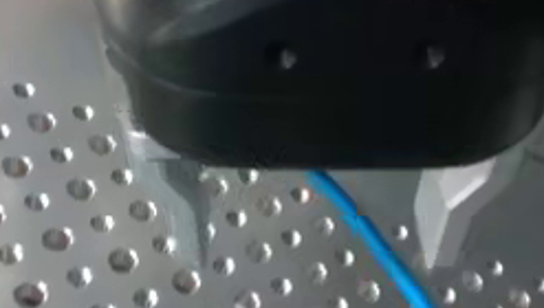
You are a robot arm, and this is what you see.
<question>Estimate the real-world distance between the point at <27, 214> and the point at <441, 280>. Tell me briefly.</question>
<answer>About 14.2 centimeters apart.</answer>
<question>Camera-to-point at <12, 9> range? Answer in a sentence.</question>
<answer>I'd say 24.6 centimeters.</answer>
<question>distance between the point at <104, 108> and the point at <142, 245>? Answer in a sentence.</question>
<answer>The distance is about 5.5 centimeters.</answer>
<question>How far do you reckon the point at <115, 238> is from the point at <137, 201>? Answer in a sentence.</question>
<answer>That's roughly 1.6 centimeters.</answer>
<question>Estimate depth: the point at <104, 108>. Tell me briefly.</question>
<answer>Around 23.3 centimeters.</answer>
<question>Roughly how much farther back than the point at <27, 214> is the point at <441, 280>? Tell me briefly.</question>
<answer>Just about 3.9 centimeters.</answer>
